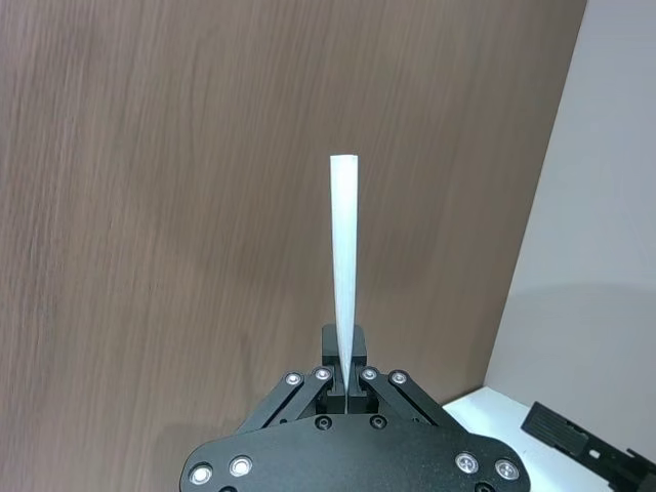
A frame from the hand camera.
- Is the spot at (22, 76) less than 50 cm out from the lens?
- yes
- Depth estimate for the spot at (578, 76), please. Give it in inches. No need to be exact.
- Maybe 23 in.
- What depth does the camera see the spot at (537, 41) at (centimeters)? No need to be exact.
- I'd say 54 cm.
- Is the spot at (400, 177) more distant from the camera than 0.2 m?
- yes
